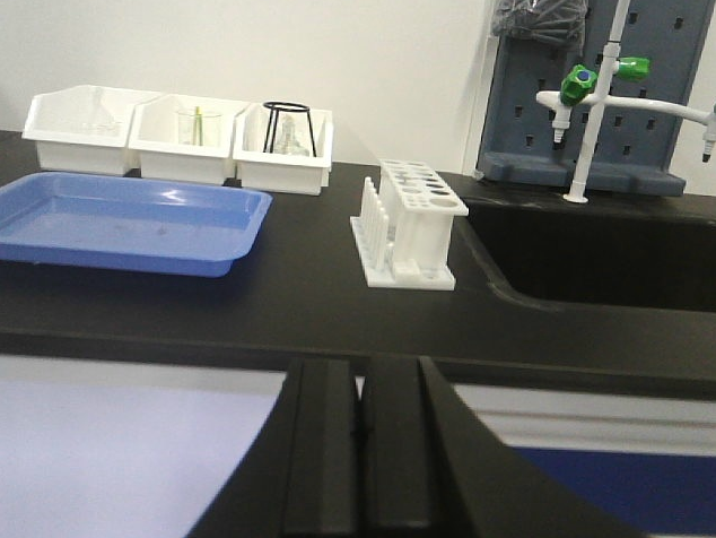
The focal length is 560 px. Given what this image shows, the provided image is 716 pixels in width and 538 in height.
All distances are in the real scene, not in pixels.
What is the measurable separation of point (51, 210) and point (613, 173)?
3.270ft

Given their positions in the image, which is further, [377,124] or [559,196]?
[377,124]

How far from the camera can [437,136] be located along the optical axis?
116.4cm

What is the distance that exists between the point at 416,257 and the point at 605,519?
56.8 cm

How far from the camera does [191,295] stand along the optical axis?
0.56 m

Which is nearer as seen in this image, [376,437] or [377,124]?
[376,437]

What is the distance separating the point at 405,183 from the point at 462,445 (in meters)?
0.60

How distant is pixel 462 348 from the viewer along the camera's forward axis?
0.51 m

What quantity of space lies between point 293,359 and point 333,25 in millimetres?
807

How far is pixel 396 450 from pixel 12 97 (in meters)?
1.29

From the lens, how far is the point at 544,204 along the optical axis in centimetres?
101.5

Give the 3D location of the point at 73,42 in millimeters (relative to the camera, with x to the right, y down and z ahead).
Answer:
(-551, -441, 1071)

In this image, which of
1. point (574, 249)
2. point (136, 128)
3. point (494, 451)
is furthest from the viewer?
point (574, 249)

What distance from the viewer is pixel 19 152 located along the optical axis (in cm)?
98.8

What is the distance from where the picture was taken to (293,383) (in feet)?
0.35

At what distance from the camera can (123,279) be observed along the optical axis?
1.875 feet

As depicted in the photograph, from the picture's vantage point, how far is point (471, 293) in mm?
624

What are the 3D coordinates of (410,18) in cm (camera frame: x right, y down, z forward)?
(10.2, -48.9, 107.3)

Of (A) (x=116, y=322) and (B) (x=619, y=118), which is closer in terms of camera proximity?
(A) (x=116, y=322)

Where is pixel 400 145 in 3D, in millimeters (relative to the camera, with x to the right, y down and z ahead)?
(89, -263, 1169)

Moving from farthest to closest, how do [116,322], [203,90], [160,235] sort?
1. [203,90]
2. [160,235]
3. [116,322]

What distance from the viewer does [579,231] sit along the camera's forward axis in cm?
101.1

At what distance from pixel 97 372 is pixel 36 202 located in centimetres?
36.9
